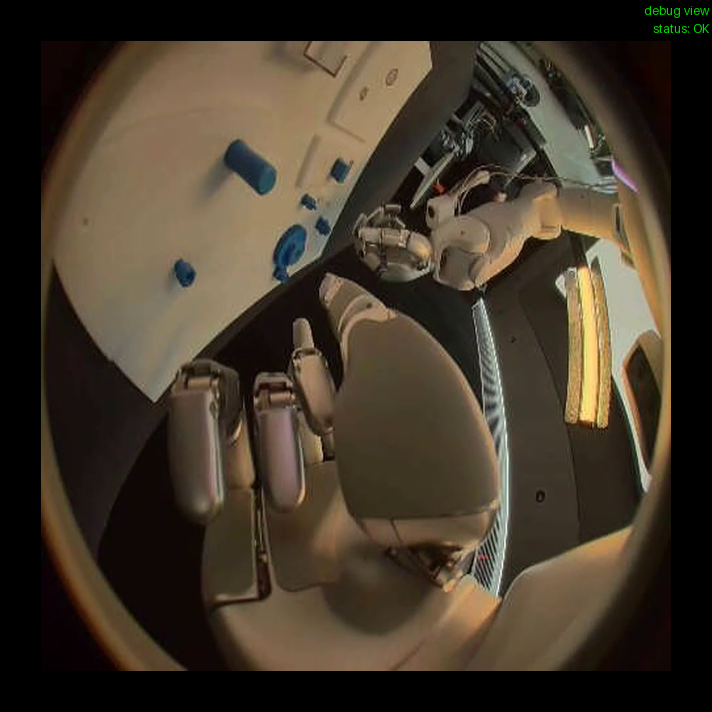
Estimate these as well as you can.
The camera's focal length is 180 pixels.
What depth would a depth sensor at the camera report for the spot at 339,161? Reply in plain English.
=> The depth of the spot at 339,161 is 17 cm.
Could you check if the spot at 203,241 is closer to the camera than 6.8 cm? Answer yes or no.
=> no
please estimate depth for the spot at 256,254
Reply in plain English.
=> The photo places the spot at 256,254 at a depth of 19 cm.
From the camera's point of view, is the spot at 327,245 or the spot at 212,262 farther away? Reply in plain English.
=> From the camera's viewpoint, the farther of the spot at 212,262 and the spot at 327,245 is the spot at 327,245.
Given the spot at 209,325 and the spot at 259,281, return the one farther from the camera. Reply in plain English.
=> Between the spot at 209,325 and the spot at 259,281, the object deeper in the scene is the spot at 259,281.
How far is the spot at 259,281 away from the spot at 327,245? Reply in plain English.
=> Going straight from the spot at 259,281 to the spot at 327,245 covers 22 cm.
